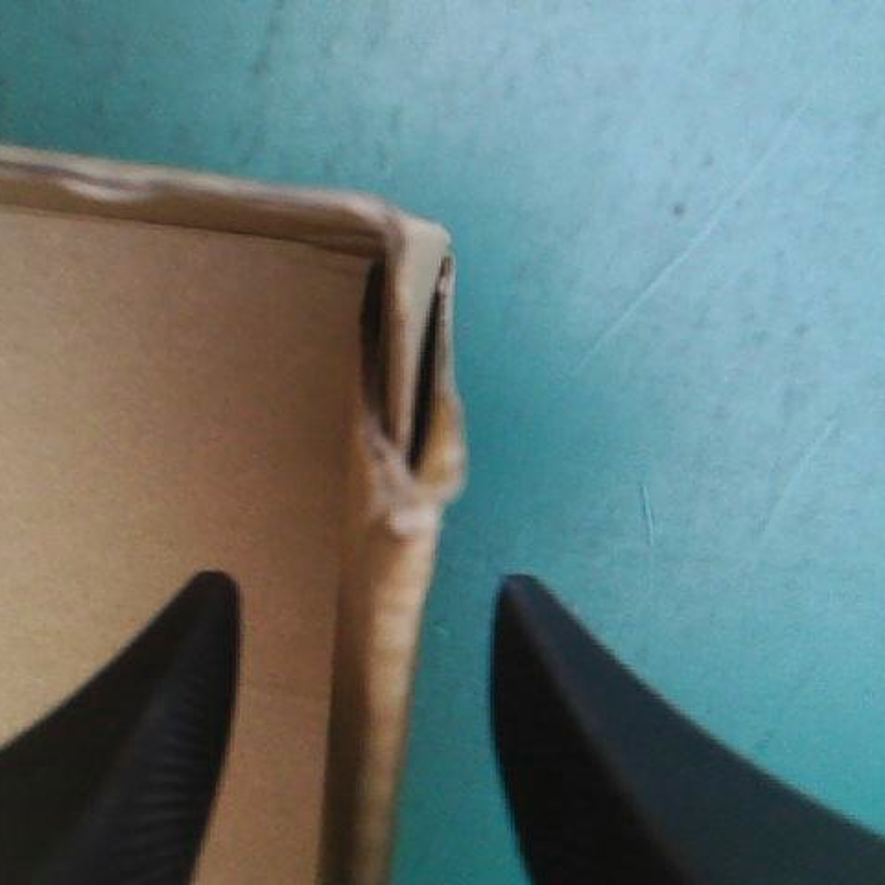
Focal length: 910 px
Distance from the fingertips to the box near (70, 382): 0.089 meters.
